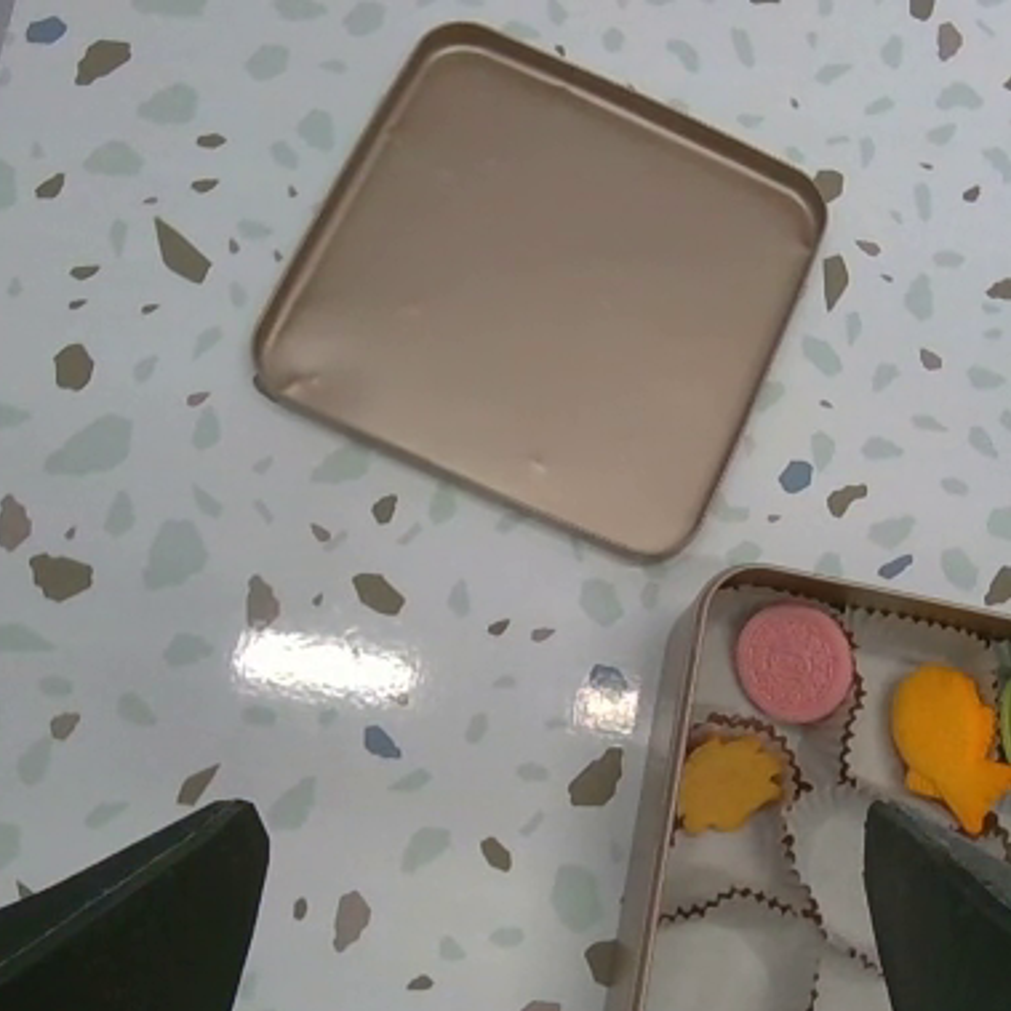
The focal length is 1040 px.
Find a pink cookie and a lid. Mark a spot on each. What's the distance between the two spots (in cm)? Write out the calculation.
Pink cookie: at (793, 646), depth ~ 37.4 cm
Lid: at (537, 292), depth ~ 41.8 cm
Difference across the image ~ 17.2 cm
Depth difference = 41.8 - 37.4 = 4.4 cm
Straight-line distance = sqrt(difference across the image**2 + depth difference**2) = sqrt(17.2**2 + 4.4**2) = 17.8 cm
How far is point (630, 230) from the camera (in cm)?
42.9
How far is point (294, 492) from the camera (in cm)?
39.1
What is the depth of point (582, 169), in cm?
43.2
